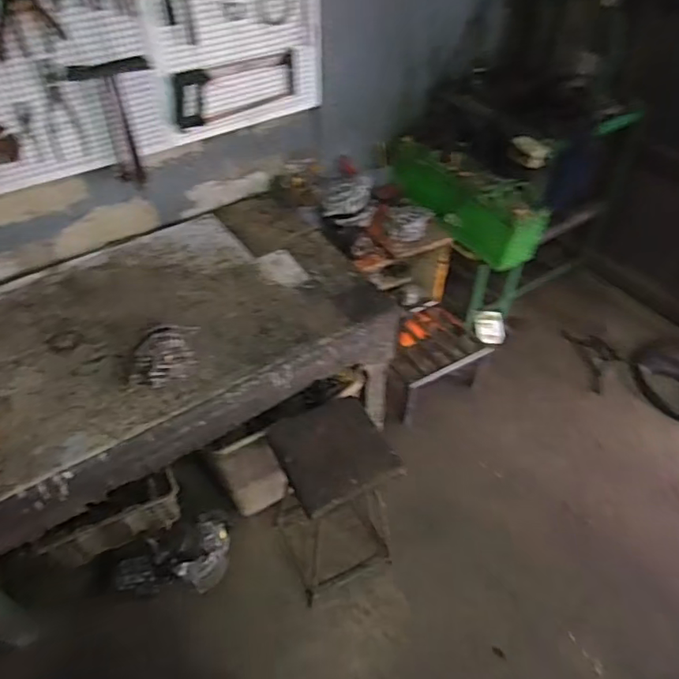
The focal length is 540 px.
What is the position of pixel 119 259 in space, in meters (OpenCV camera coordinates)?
(-0.682, -0.249, 1.662)

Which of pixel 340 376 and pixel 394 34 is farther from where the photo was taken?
pixel 394 34

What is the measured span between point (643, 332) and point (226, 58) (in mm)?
2061

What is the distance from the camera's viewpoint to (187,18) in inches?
54.91

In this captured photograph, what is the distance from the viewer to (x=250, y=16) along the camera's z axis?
1483 millimetres

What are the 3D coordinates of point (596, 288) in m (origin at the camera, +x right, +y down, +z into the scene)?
(1.229, -0.244, 2.562)

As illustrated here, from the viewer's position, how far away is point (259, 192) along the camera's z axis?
189.8 cm

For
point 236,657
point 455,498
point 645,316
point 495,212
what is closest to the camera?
point 236,657

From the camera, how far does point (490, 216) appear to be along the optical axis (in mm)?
1835

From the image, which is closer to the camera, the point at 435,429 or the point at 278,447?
the point at 278,447

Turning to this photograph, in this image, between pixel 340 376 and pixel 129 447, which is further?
pixel 340 376

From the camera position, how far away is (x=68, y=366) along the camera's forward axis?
1352 mm

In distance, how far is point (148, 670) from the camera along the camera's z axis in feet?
4.786

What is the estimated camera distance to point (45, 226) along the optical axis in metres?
1.602

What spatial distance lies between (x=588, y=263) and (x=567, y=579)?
61.27 inches

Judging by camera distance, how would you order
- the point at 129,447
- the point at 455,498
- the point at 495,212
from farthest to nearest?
the point at 495,212 > the point at 455,498 > the point at 129,447

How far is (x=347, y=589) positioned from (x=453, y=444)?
0.620 m

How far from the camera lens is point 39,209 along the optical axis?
1551mm

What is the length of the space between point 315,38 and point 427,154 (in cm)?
60.2

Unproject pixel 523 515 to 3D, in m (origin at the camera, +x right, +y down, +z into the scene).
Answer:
(0.557, 0.533, 1.625)

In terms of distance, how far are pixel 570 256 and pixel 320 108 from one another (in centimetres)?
148.8

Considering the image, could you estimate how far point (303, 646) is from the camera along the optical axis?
4.528ft

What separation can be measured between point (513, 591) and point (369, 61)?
1.770 m
